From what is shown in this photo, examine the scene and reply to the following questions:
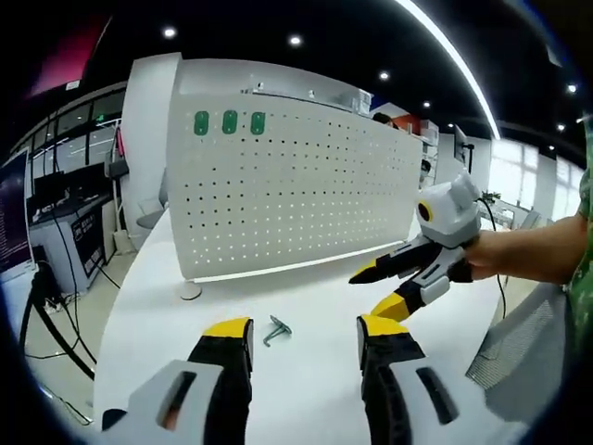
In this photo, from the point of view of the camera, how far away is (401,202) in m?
0.570

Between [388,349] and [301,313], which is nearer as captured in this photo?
[388,349]

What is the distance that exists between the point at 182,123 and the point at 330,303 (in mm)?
423

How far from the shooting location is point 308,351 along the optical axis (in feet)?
0.788

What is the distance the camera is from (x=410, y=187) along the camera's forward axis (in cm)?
57.0

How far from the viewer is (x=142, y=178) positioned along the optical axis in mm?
1733

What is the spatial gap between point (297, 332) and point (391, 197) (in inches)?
17.97

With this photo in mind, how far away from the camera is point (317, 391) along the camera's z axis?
0.581ft

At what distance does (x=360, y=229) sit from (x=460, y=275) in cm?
33.9

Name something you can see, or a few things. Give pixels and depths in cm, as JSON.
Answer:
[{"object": "pegboard", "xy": [296, 186], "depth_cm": 39.6}, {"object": "white bench", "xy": [306, 287], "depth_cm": 39.1}, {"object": "hook", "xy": [278, 330], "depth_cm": 27.3}]

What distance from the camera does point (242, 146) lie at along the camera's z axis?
0.320 meters

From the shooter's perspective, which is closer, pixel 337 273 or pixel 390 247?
pixel 337 273

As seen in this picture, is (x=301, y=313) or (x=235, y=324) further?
(x=301, y=313)

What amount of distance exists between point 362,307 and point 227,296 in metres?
0.259

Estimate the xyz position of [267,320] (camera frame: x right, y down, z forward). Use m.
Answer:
(-0.057, 0.155, 0.296)

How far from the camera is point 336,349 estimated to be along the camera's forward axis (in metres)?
0.244

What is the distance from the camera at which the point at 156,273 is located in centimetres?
36.3

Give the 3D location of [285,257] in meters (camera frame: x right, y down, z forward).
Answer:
(-0.036, 0.069, 0.442)
